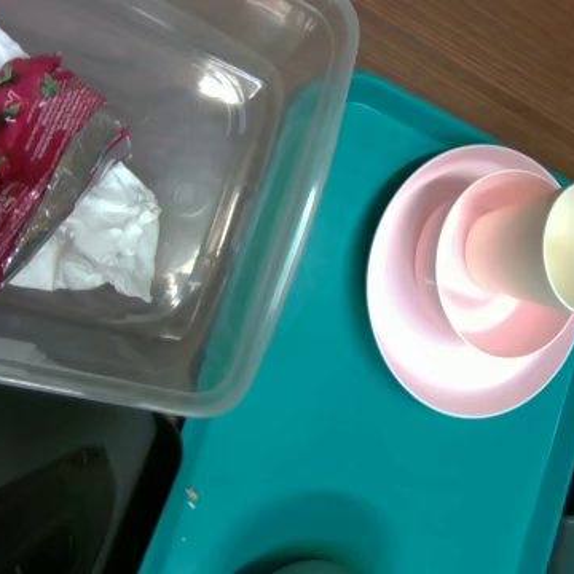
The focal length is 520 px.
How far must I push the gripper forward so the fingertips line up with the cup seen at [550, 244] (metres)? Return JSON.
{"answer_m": 0.209}
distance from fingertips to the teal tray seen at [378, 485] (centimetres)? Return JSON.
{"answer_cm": 28.0}
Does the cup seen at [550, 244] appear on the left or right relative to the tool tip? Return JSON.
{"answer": "right"}
